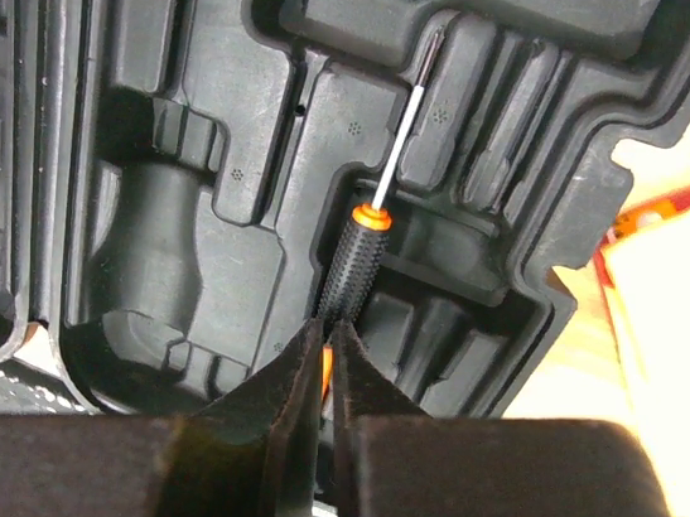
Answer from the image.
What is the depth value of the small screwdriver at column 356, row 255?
13.3 centimeters
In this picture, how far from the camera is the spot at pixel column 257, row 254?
15.3 centimeters
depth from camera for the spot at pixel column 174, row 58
13.1 centimeters
